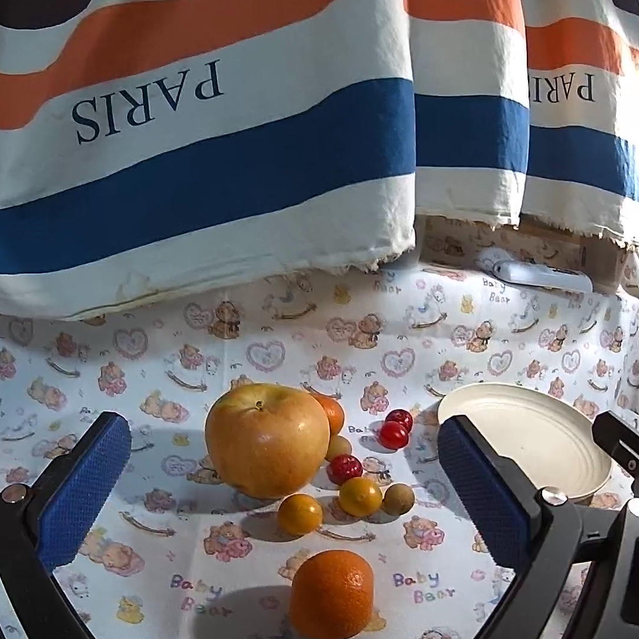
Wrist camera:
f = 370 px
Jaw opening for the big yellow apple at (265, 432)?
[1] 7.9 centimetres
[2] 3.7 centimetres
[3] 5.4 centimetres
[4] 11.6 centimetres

1

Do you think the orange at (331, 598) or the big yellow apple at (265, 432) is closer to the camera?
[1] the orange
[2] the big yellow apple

1

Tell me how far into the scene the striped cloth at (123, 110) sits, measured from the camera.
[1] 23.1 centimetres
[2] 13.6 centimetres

1

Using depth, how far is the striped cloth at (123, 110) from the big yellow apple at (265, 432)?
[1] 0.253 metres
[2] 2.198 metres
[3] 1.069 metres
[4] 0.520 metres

1

